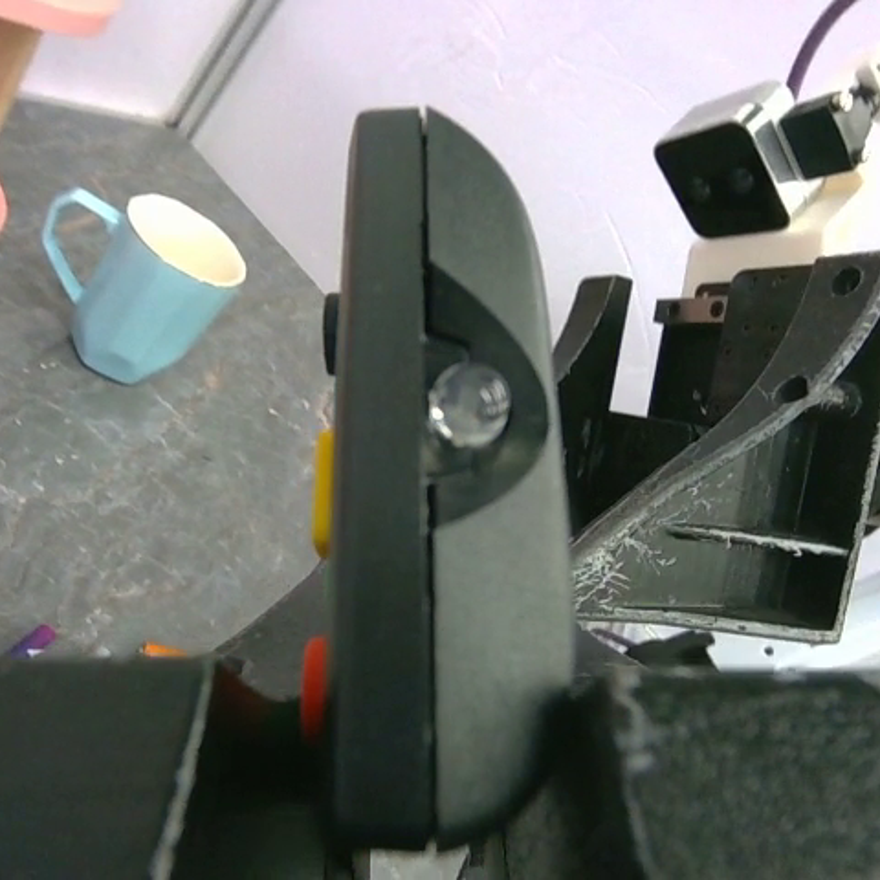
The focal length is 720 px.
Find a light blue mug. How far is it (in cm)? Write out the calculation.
Location: (171, 270)
Opposite edges: (70, 296), (233, 245)
Apparent size = sqrt((233 - 70)^2 + (296 - 245)^2) = 171 px
Physical size ≈ 11.1 cm
Depth = focal length * physical size / apparent size = 720 * 11.1 / 171 = 46.7 cm
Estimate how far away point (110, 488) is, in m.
0.44
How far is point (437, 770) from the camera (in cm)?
4.1
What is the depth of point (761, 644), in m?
0.49
